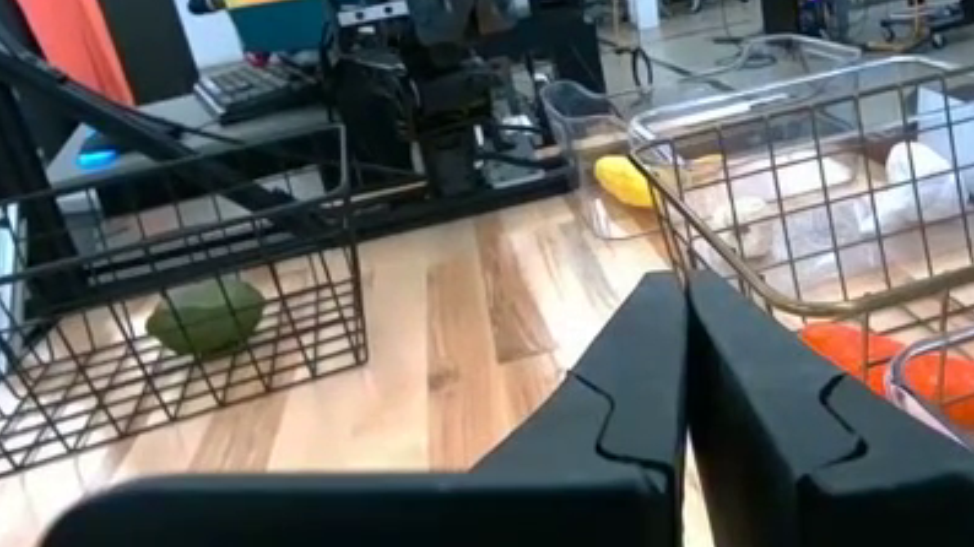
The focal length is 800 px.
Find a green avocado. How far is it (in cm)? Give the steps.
Pixel: (199, 325)
Endpoints: (198, 282), (212, 354)
Apparent size = √((212 − 198)² + (354 − 282)²) = 73 px
True size ≈ 5.2 cm
Depth = focal length × true size ÷ apparent size = 800 × 5.2 ÷ 73 = 57.0 cm
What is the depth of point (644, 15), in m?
5.215
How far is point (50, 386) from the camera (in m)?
0.562
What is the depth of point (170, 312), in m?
0.551
